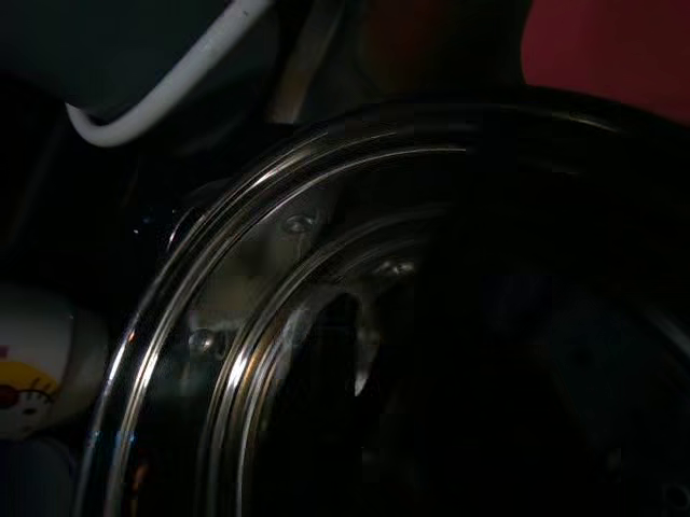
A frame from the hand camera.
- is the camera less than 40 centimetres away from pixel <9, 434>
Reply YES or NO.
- YES
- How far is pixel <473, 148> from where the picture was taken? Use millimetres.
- I'd estimate 114 millimetres.
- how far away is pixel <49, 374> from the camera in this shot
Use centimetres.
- 22 centimetres, roughly.
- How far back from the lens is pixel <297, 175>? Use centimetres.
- Looks like 13 centimetres.
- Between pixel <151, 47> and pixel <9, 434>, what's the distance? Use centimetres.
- Roughly 20 centimetres in a straight line.
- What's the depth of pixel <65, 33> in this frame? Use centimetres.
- Its depth is about 18 centimetres.
